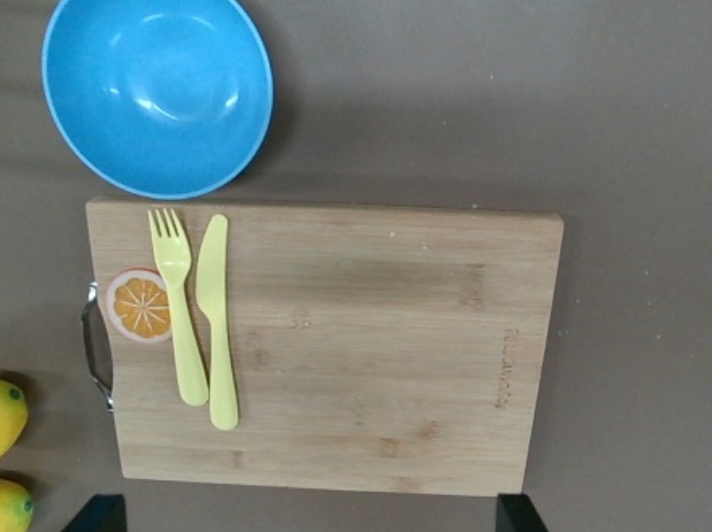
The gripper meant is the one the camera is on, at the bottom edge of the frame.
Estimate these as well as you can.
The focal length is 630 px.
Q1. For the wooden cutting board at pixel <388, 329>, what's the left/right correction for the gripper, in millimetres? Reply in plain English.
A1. Laterally, the wooden cutting board at pixel <388, 329> lies away from the gripper tips by 36 millimetres to the right.

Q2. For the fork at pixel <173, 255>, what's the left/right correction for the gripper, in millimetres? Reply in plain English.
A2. Laterally, the fork at pixel <173, 255> lies away from the gripper tips by 115 millimetres to the left.

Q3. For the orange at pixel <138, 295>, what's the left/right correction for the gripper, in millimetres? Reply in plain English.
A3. Laterally, the orange at pixel <138, 295> lies away from the gripper tips by 144 millimetres to the left.

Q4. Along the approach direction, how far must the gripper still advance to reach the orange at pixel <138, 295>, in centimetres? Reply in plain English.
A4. The forward offset of the orange at pixel <138, 295> from the gripper's fingertips along the tool axis is 28.7 centimetres.

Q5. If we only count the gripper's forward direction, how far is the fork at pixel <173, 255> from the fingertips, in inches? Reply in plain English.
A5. The fork at pixel <173, 255> lies ahead of the gripper tips, along the gripper axis, by 10.9 inches.

